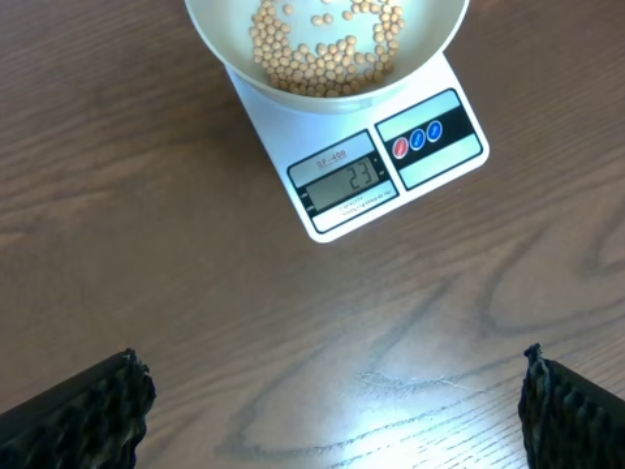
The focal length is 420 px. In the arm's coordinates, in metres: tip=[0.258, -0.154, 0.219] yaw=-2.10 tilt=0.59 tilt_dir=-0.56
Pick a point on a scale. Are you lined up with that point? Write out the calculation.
Scale: pixel (461, 149)
Spot straight below the gripper: (332, 318)
Gap right in the image ≈ 0.095 m
Gap up in the image ≈ 0.126 m
Image right, in the arm's axes = (cos(yaw), sin(yaw)) = (cos(-2.10), sin(-2.10)) = (-0.505, -0.863)
Image up, in the arm's axes = (-sin(yaw), cos(yaw)) = (0.863, -0.505)
Move = gap right × image right + gap up × image up = 0.095 × (-0.505, -0.863) + 0.126 × (0.863, -0.505) = (0.061, -0.146) m
Goal = tip + move = (0.258, -0.154) + (0.061, -0.146) = (0.319, -0.300) m
Distance to move = √(0.061² + (-0.146)²) = 0.158 m
Lined up (within 0.02 m)? 0.158 ≥ 0.02, so no
